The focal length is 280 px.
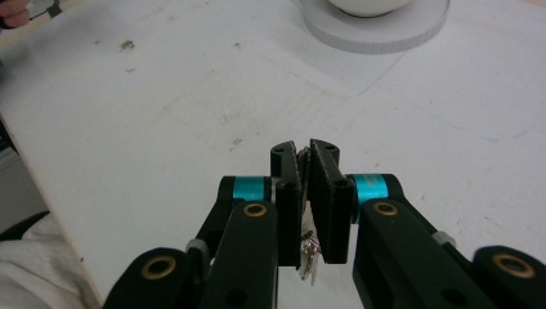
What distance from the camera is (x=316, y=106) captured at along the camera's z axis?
0.28m

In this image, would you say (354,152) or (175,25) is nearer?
(354,152)

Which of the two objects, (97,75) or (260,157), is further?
(97,75)

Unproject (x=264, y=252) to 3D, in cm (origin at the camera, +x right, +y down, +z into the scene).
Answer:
(-0.2, 2.0, 5.6)

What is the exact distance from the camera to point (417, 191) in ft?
0.73

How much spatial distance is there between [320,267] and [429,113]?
172mm

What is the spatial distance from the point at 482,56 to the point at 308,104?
18.7 centimetres

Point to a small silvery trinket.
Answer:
(309,247)

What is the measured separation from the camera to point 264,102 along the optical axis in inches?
11.45

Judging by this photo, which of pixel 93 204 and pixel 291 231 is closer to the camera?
pixel 291 231

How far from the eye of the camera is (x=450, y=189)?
0.718ft

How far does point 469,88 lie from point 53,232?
49.4cm

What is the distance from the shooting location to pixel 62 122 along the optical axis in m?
0.32

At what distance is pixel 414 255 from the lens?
55 millimetres

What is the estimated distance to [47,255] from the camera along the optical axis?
307mm

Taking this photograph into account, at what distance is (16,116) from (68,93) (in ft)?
0.21

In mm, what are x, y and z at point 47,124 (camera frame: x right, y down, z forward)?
(-258, -34, 318)

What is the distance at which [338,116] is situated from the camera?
27.0 centimetres
